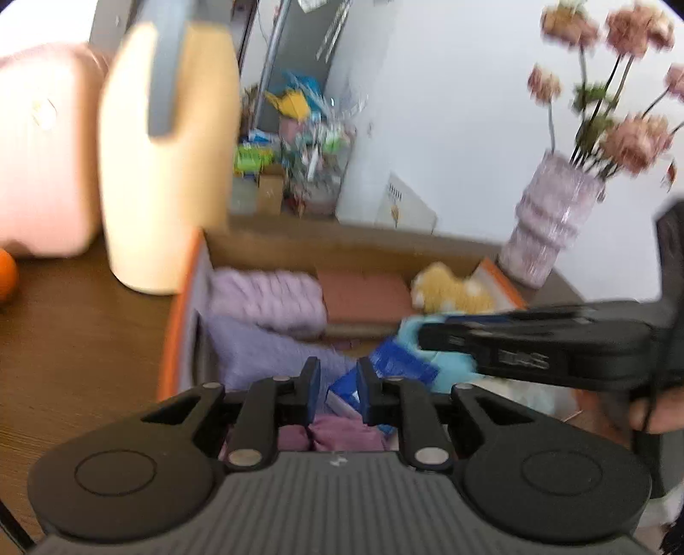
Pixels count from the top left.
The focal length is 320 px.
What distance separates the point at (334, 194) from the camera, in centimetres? 204.4 cm.
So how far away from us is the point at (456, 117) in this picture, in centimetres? 101.4 cm.
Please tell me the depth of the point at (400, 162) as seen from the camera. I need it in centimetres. 137.6 cm.
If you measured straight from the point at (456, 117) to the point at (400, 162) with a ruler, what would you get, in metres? 0.398 m.
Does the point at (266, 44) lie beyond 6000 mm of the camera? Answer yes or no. No.
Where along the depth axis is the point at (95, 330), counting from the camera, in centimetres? 22.5 cm.
